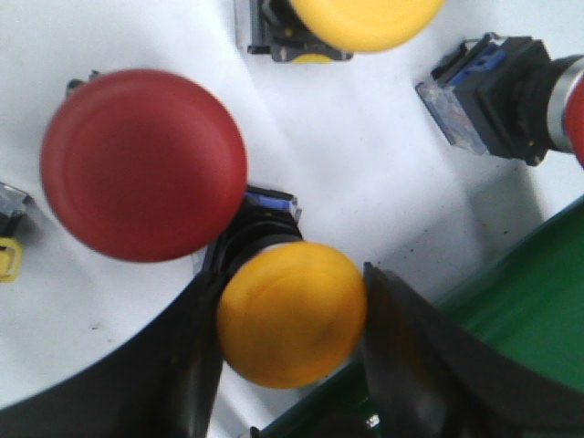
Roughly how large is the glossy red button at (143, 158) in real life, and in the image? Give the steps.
True size ≈ 3.7 cm
Endpoints: (143, 69), (143, 262)
Apparent size = 262 − 69 = 193 px
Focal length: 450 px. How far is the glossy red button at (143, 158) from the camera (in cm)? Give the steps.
Distance = focal length × true size ÷ apparent size = 450 × 3.7 ÷ 193 = 8.6 cm
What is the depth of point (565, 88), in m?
0.122
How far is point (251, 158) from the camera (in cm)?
16.9
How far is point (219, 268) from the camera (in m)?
0.132
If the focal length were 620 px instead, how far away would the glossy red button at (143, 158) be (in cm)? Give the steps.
Distance = focal length × true size ÷ apparent size = 620 × 3.7 ÷ 193 = 11.9 cm
